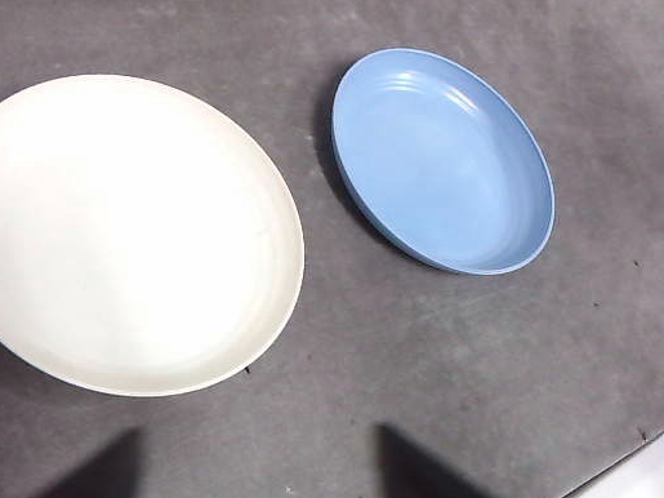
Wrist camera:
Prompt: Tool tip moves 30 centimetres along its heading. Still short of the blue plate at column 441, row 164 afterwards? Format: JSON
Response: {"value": true}

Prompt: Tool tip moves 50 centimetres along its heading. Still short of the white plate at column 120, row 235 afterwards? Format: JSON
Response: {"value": false}

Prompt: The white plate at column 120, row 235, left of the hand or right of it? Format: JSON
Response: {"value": "left"}

